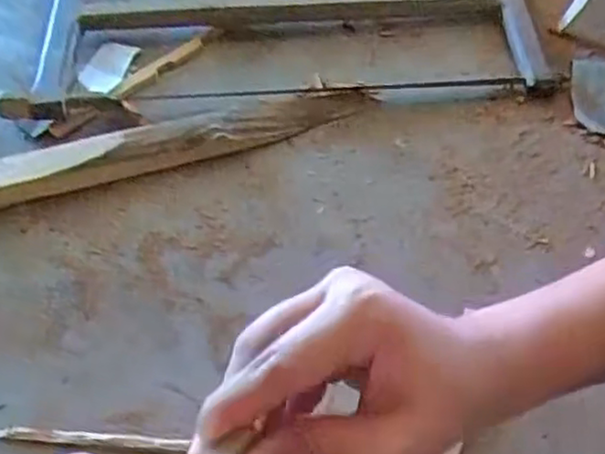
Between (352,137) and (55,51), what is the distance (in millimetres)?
353

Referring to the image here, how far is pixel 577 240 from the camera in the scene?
67.0 centimetres

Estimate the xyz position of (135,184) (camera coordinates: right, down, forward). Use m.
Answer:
(-0.168, -0.042, 0.711)

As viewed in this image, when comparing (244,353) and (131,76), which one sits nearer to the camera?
(244,353)

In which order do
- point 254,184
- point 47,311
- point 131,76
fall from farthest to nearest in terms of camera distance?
1. point 131,76
2. point 254,184
3. point 47,311

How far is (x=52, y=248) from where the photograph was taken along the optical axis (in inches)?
26.58

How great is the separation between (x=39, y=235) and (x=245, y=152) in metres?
0.221

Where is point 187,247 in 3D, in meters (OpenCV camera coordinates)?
(-0.111, 0.020, 0.681)

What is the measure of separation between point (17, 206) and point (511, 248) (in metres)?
0.487

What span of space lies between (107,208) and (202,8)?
1.023ft

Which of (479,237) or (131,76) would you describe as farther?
(131,76)

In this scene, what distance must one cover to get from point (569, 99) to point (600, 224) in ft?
0.559

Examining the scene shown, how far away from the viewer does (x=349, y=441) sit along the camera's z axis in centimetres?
25.0

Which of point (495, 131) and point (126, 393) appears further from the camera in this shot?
point (495, 131)

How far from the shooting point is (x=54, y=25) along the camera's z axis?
2.677 feet

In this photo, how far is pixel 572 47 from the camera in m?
0.846

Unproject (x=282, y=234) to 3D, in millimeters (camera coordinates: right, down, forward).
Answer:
(-19, 7, 692)

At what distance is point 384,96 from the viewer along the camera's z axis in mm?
783

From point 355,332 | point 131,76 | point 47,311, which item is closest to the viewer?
point 355,332

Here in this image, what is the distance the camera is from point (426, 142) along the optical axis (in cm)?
75.2

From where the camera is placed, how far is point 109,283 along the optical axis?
25.88 inches

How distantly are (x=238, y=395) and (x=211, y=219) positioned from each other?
472mm

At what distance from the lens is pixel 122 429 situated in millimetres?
568
